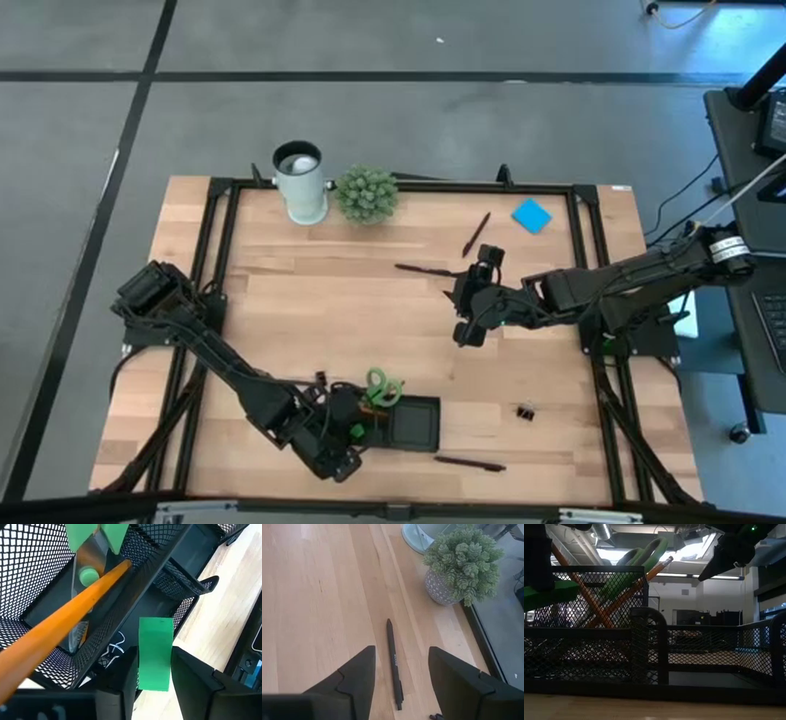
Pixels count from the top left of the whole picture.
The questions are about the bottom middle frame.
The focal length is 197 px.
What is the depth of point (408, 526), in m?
0.481
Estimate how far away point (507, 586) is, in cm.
230.7
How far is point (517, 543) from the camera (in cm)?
309.0
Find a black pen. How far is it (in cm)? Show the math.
Pixel: (394, 663)
Edges: (389, 618), (400, 709)
Apparent size = sqrt((400 - 389)^2 + (709 - 618)^2) = 92 px
True size: about 14.4 cm
Distance = focal length * true size / apparent size = 197 * 14.4 / 92 = 30.8 cm
